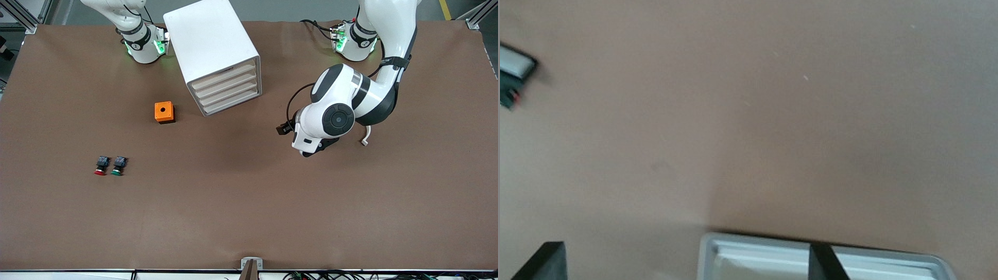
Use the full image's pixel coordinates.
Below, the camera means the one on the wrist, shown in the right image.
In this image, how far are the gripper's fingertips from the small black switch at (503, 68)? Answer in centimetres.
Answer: 28.5 cm, roughly.
